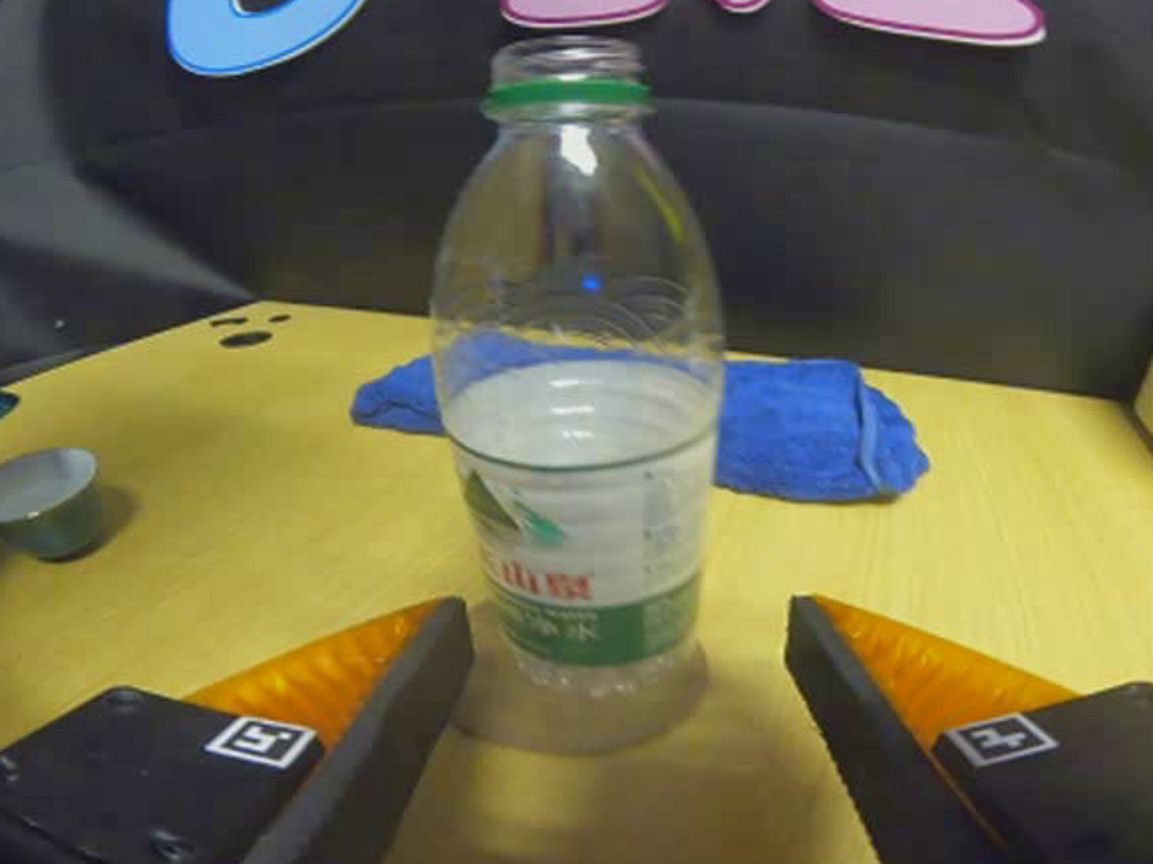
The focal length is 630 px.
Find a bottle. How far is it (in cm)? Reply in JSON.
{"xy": [577, 304], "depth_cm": 11.8}
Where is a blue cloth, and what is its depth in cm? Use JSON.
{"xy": [816, 443], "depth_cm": 35.5}
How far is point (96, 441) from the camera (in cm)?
34.0
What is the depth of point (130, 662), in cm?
16.9
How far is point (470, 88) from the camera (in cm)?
43.4
